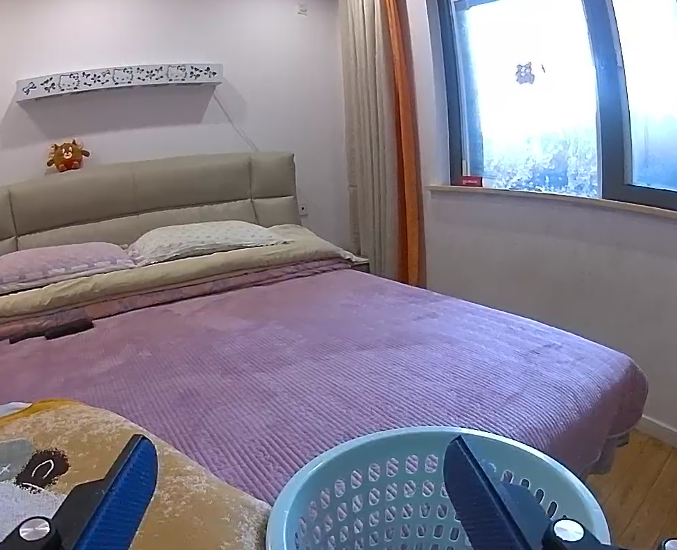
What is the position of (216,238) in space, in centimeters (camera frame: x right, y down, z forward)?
(-52.2, -16.6, 179.3)

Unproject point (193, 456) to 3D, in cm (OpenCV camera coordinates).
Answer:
(-23.5, 29.1, 62.2)

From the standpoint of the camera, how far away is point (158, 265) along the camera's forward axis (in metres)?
1.609

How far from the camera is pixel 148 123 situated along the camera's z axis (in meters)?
2.151

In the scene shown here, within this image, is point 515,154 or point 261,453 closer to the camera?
point 261,453

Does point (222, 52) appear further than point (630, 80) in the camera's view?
Yes

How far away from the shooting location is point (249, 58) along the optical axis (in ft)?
7.907

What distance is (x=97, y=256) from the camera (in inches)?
61.09

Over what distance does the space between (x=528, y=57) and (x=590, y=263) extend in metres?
1.061

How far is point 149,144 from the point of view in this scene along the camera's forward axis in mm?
2172

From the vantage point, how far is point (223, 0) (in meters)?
2.240

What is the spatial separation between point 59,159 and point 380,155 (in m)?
1.802

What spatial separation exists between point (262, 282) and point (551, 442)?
4.418 ft

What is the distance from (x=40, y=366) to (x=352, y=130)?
2.312 meters

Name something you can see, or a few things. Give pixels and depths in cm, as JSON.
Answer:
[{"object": "pale teal perforated basket", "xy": [375, 507], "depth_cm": 38.4}, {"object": "bed", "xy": [305, 354], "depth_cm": 104.1}]

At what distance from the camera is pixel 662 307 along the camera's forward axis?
1.335m

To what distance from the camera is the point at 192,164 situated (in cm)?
219.4

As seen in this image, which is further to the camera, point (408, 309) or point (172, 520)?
point (408, 309)
